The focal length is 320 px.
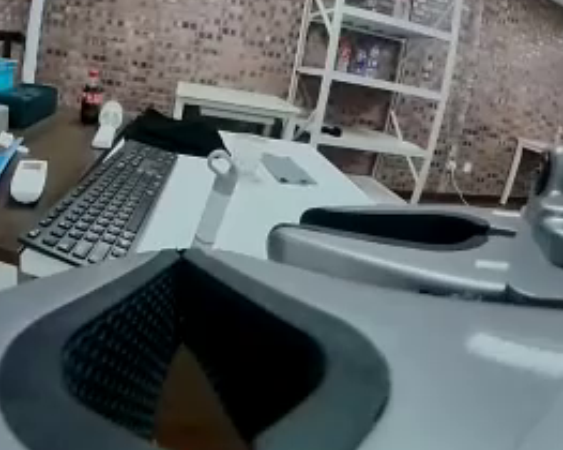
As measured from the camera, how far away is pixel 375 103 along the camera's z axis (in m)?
2.77

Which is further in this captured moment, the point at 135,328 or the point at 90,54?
the point at 90,54

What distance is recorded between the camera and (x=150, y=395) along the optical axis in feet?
0.34

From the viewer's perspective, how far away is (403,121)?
2945 millimetres

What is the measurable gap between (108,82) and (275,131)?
1.34 meters

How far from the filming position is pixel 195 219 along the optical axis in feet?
1.67

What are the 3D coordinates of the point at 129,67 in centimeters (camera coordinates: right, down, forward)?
(-109.5, -112.2, 198.7)

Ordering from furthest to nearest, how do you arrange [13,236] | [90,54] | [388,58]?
[388,58]
[90,54]
[13,236]

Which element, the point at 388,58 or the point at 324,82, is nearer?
the point at 324,82

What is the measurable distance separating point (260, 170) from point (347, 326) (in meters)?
0.72

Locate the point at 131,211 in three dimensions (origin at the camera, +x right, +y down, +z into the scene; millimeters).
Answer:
(-207, -10, 433)

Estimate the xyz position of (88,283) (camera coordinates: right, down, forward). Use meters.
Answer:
(-0.050, 0.019, 0.081)

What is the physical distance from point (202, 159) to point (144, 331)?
2.305 ft

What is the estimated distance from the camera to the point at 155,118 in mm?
889

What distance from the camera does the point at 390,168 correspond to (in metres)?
3.12

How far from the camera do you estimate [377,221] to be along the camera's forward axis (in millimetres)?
189

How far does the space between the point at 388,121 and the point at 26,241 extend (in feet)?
9.91

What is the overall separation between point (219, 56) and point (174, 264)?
245.0cm

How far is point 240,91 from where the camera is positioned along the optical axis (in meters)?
2.35

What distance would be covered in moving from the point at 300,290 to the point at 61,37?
2614 mm

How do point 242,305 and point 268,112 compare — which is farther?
point 268,112

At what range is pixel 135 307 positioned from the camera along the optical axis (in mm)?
87

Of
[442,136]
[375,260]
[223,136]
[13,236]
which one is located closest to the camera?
[375,260]
